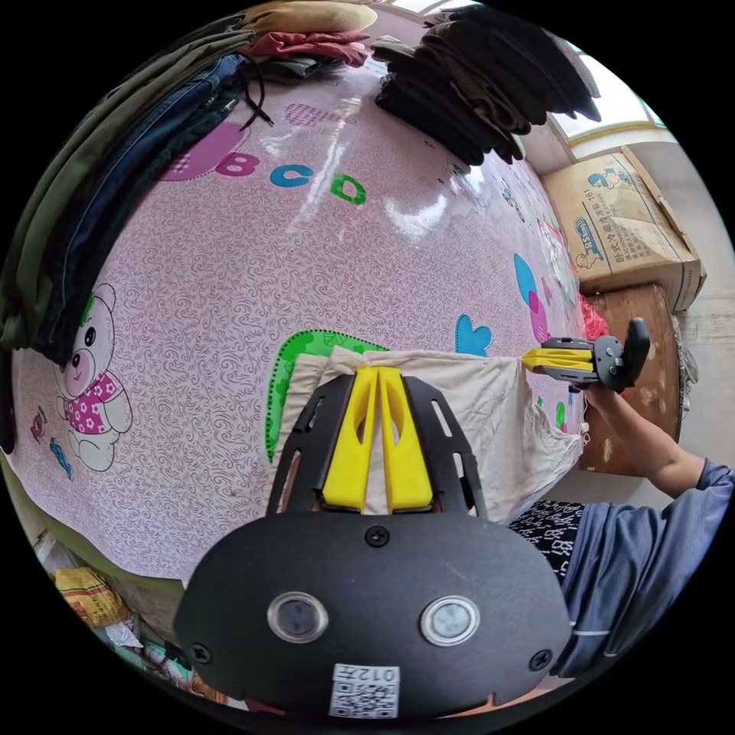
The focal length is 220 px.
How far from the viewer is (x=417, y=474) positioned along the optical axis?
0.069 metres

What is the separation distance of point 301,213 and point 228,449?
22.8 cm

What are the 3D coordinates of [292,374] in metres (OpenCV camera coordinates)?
(-0.061, -0.001, 0.162)

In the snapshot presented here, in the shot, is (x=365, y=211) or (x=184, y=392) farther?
(x=365, y=211)

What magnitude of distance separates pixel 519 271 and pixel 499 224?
0.428 ft

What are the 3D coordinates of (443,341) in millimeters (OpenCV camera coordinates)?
(95, -44, 270)

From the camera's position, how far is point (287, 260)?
0.558ft

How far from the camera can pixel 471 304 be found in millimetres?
307

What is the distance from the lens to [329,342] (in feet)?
0.615

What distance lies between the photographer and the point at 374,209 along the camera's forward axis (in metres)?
0.220

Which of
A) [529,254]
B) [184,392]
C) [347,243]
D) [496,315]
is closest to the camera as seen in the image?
[184,392]

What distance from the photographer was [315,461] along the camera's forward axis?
72mm

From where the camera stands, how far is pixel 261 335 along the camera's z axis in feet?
0.519

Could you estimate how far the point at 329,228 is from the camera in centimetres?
19.0

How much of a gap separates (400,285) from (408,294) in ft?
0.048

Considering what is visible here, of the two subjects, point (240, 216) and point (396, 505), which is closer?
point (396, 505)

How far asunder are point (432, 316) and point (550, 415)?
56.8 centimetres

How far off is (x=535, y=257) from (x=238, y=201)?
81.5cm

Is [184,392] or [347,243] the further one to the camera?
[347,243]

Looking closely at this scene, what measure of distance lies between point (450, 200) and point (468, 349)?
0.289 m

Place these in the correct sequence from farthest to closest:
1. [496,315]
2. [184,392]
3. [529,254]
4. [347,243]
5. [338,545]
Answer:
[529,254] → [496,315] → [347,243] → [184,392] → [338,545]

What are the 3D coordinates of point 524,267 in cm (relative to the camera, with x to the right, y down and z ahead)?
(42.6, -29.7, 46.1)

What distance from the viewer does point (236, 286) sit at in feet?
0.494
